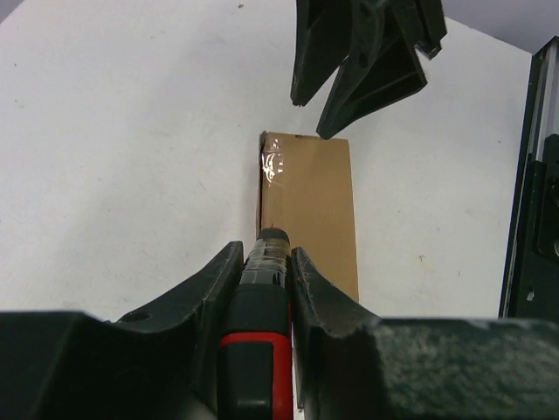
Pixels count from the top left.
Question: Check whether the distance from the camera to the spot at (21, 41) exceeds 9.4 inches.
Answer: Yes.

Question: The spot at (421, 173) — depth?
Answer: Its depth is about 17.5 inches.

Question: Does the gap between the lens and the spot at (123, 30) exceed 9 inches?
Answer: Yes.

Question: Which is nearer in depth, the spot at (394, 231) or the spot at (272, 248)?
Answer: The spot at (272, 248) is nearer the lens.

Question: Check whether the distance from the camera to the spot at (44, 100) is below 10 inches.
Answer: No.

Question: I need to know if the spot at (143, 177) is closer than 9 inches to the camera.
Answer: No.

